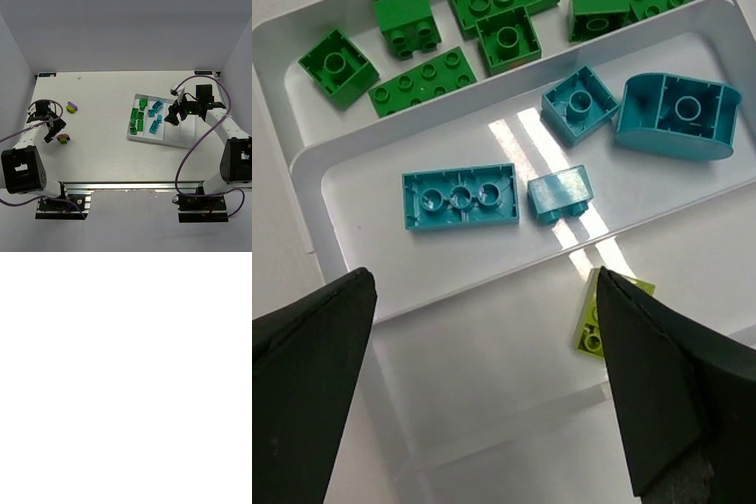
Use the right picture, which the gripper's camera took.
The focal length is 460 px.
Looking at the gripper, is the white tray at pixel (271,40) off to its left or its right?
Left
